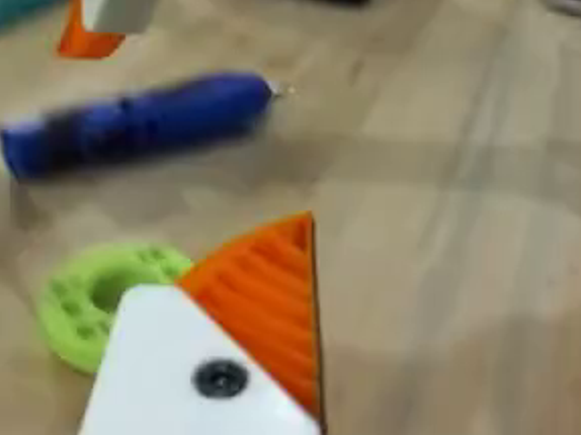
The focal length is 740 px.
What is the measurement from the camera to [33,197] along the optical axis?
1.668 ft

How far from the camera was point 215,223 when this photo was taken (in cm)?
49.3

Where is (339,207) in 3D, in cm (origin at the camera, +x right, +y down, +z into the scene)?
(3.4, -0.7, 51.3)

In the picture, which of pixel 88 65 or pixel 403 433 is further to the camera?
pixel 88 65

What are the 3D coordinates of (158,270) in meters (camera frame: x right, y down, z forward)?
(-0.074, 0.030, 0.421)

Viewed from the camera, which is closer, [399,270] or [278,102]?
[399,270]

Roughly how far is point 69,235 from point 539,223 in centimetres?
31.4

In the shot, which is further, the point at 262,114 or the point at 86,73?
the point at 86,73

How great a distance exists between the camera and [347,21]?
0.790 m

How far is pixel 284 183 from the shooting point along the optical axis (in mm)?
534

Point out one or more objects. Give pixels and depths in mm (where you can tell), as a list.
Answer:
- blue screwdriver (140, 126): 531 mm
- lime-green ring disc (100, 298)

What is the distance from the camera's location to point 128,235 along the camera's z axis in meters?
0.477

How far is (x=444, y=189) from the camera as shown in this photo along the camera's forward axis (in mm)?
534

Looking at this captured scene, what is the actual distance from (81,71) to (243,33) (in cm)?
17.4

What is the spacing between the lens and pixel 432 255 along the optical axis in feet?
1.551

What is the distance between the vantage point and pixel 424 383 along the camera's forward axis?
15.22 inches

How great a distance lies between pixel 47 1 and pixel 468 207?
0.511m

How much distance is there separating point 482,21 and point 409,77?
0.596 feet
